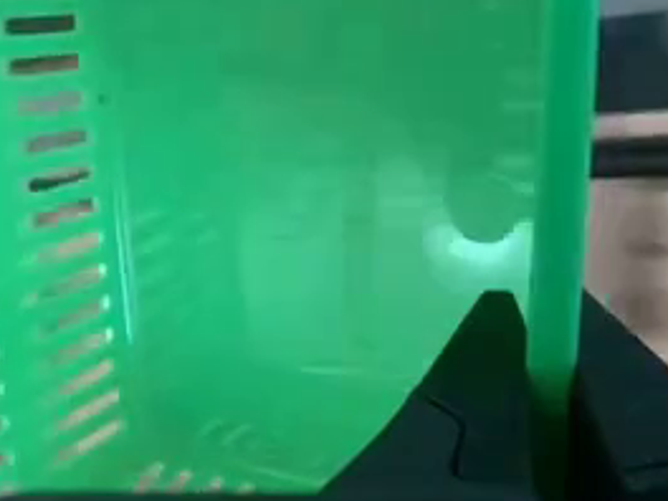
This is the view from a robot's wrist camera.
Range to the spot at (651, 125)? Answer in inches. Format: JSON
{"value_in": 17.4}

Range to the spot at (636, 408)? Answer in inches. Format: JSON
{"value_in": 2.8}

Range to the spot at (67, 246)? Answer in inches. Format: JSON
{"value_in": 7.1}

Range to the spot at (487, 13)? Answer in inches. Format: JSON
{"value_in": 5.8}

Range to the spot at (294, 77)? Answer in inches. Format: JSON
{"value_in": 6.4}

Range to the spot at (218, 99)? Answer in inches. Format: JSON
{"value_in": 6.7}

